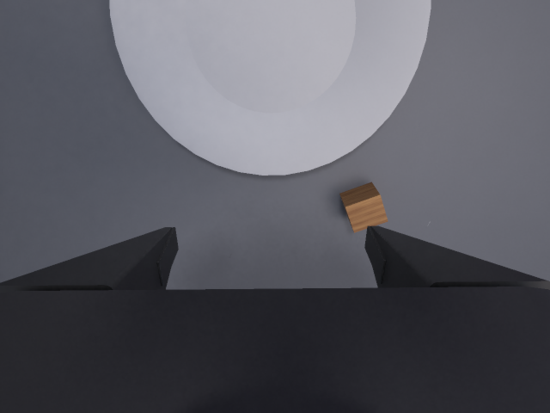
gripper pushed 200 millimeters where it points... still short of the block?

No.

gripper pushed 200 millimeters where it points... still short of the plate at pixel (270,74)?

No.

gripper pushed 80 millimeters where it points... still short of the spot at pixel (493,81)?

Yes.

gripper pushed 200 millimeters where it points... still short of the spot at pixel (300,261)?

No.

gripper pushed 60 millimeters where it points... still short of the spot at pixel (102,149)?

Yes.

Give the horizontal offset in the image from the fingertips to the spot at pixel (102,149).

112 millimeters to the left.

